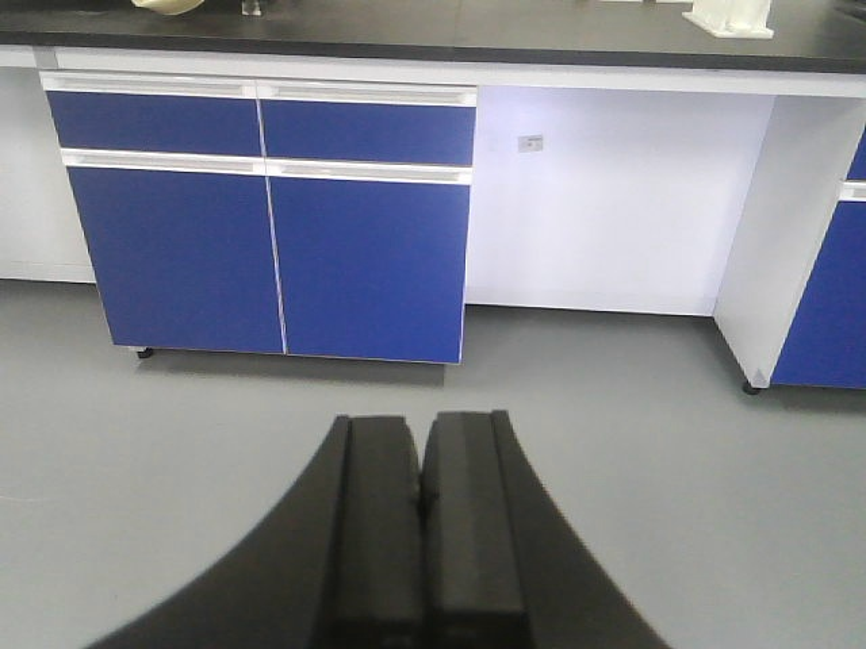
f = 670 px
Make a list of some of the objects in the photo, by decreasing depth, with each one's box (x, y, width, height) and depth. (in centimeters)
- white wall outlet: [518, 135, 26, 18], 153.9 cm
- blue cabinet: [69, 168, 214, 185], 136.0 cm
- blue cabinet: [771, 201, 95, 187], 135.3 cm
- blue cabinet: [271, 178, 199, 184], 134.1 cm
- blue cabinet: [47, 92, 214, 63], 121.3 cm
- blue cabinet: [263, 100, 212, 65], 120.1 cm

